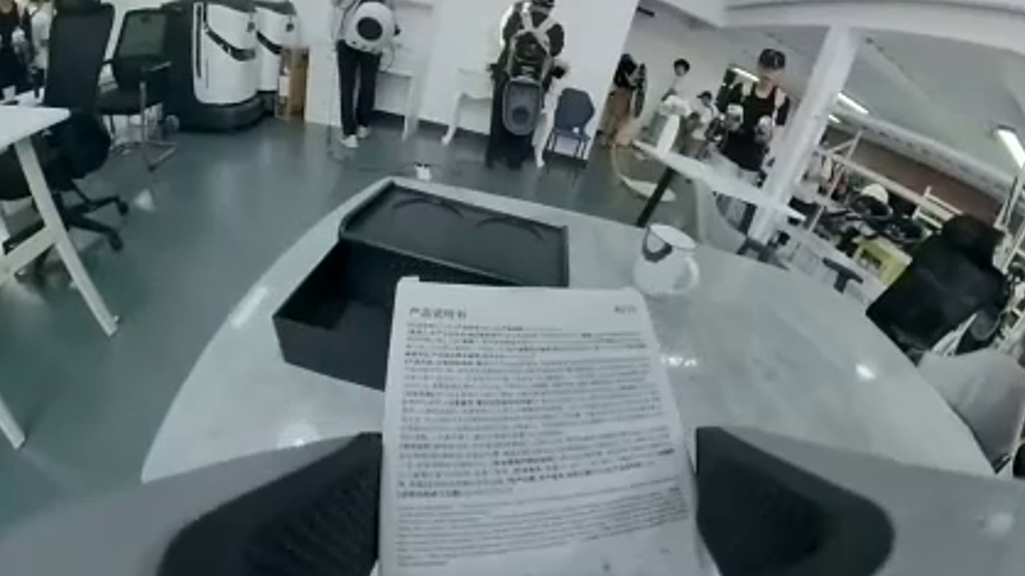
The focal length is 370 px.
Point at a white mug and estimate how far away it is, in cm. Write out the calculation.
Location: (665, 265)
Edge pixels: (665, 226), (665, 295)
Apparent span = 295 - 226 = 69 px
Physical span ≈ 10.6 cm
Distance from the camera = focal length × physical span / apparent span = 370 × 10.6 / 69 = 56.8 cm
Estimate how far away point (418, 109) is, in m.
3.554
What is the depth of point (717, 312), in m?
0.577
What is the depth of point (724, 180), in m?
1.710
